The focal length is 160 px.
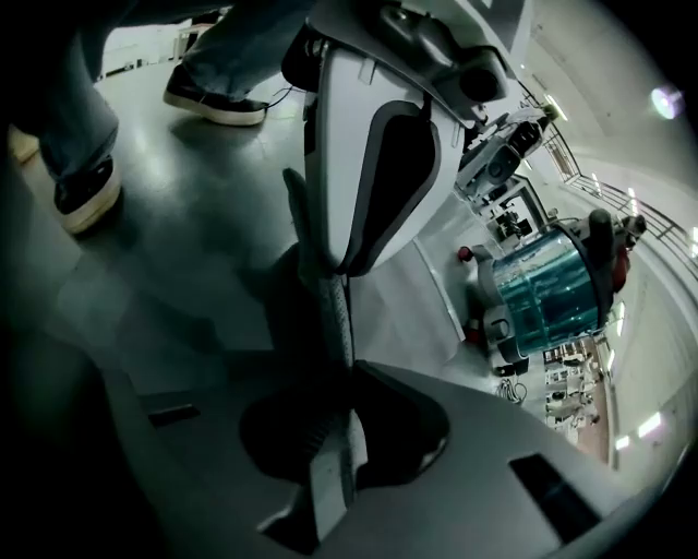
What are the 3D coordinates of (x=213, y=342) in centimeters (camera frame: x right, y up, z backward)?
(-12.5, -5.7, -11.9)

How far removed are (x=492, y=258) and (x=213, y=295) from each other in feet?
2.047

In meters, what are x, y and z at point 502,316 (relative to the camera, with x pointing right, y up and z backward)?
(0.327, -0.078, -0.275)

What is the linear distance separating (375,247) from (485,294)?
412 millimetres

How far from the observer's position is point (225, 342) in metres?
0.125

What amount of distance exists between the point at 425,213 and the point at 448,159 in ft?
0.162

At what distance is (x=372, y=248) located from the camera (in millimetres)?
113

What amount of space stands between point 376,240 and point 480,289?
421 mm

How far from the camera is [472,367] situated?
0.296 metres

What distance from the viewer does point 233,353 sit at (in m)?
0.126

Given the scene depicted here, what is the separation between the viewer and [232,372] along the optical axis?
0.386ft

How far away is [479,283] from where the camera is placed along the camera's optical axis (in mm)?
379

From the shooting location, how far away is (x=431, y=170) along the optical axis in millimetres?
101

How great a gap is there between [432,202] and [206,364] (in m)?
0.232

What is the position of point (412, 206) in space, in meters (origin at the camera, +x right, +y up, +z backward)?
(0.045, 0.052, -0.109)

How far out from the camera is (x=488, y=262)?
0.389 meters

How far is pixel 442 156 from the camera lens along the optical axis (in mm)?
98
